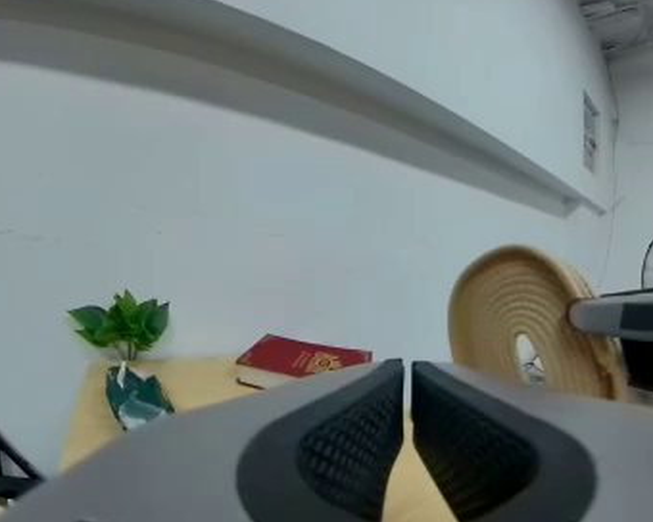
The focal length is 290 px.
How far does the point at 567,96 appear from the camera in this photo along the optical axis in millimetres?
1184

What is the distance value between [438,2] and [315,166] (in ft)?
2.264

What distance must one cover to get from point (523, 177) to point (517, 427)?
167.3cm

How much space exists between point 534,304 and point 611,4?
3.091 metres

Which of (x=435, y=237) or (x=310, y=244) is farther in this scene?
(x=435, y=237)

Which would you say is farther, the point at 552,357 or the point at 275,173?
the point at 275,173

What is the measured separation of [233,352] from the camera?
2.540 feet

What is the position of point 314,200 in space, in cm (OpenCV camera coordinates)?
(-3.7, -16.5, 80.1)

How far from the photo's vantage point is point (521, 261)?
0.215m

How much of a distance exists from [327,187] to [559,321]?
0.705m

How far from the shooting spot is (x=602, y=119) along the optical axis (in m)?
1.549

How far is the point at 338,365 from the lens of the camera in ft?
2.207

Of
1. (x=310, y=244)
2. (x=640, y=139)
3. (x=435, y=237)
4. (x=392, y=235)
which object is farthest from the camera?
(x=640, y=139)

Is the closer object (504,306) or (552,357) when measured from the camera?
(552,357)

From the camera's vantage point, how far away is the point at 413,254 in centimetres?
100.1

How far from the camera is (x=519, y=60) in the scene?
0.909m

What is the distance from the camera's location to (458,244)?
1.112 metres

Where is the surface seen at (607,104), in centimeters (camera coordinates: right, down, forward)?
(254.1, -142.8, 161.6)

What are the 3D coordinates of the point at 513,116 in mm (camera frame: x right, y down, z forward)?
(748, -595, 925)

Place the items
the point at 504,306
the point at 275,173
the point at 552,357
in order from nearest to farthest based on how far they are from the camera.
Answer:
the point at 552,357 → the point at 504,306 → the point at 275,173

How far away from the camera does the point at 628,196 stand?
162.8 cm

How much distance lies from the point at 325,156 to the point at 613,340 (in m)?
0.769

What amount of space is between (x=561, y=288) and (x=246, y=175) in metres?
0.695
